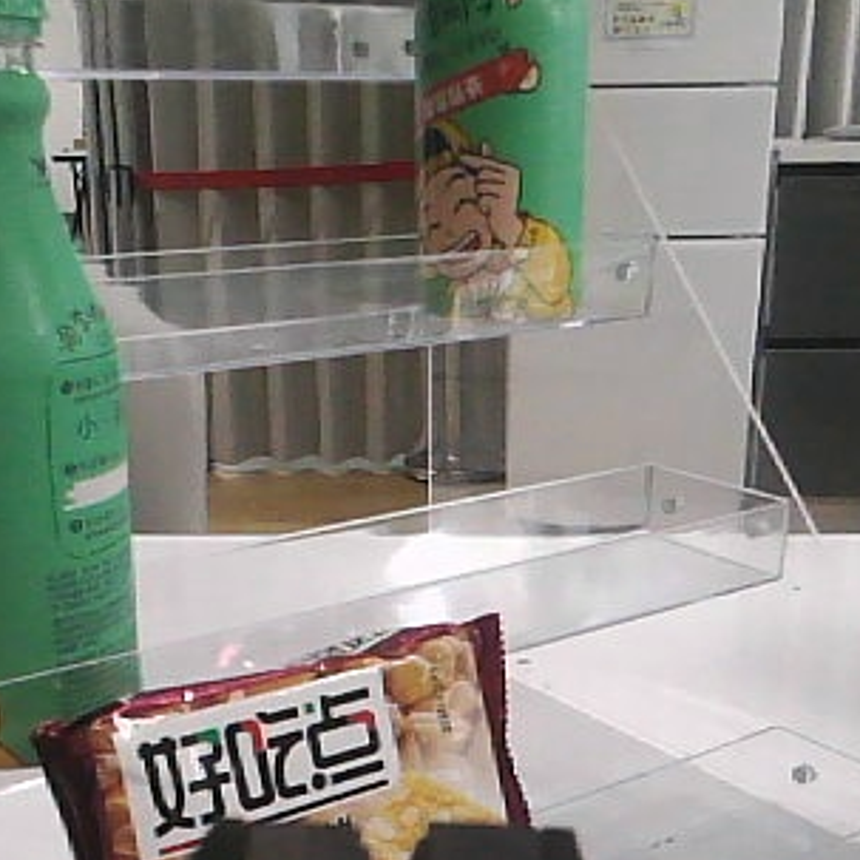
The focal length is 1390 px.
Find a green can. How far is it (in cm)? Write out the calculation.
Location: (500, 52)
Edge pixels: (421, 154), (586, 154)
Size in pixels = 586 - 421 = 165 px
Real size ≈ 6.2 cm
Depth = focal length · real size / size in pixels = 1390 · 6.2 / 165 = 52.2 cm
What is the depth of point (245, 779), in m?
0.364
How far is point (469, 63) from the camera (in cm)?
50.6
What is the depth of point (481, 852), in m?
0.107
